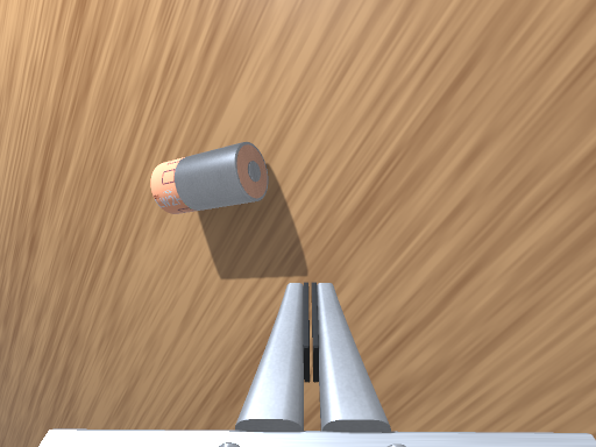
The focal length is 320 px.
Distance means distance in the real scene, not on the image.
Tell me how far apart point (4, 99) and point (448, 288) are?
38.5 cm

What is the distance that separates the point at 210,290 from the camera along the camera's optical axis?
0.747 ft

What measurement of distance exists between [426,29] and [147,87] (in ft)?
0.576

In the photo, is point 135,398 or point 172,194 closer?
point 172,194

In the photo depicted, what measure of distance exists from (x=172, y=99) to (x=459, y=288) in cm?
20.5

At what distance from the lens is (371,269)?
17.7cm

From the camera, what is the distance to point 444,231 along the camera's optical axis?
0.521 ft

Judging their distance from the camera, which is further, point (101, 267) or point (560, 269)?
point (101, 267)

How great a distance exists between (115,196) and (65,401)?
24.8 centimetres

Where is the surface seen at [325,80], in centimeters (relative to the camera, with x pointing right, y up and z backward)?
(1.4, 7.5, -16.8)

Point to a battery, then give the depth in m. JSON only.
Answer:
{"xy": [211, 179], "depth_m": 0.169}

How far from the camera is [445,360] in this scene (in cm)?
17.0

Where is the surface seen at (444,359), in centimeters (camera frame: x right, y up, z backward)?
(7.8, -7.2, -17.0)

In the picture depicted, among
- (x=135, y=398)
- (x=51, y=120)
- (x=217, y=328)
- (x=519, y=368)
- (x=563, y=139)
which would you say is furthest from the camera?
(x=135, y=398)

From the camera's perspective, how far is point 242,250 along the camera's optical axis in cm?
21.0

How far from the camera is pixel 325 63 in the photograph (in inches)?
6.57

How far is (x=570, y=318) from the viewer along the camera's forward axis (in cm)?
14.4

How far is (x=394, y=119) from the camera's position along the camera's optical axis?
15.9 centimetres
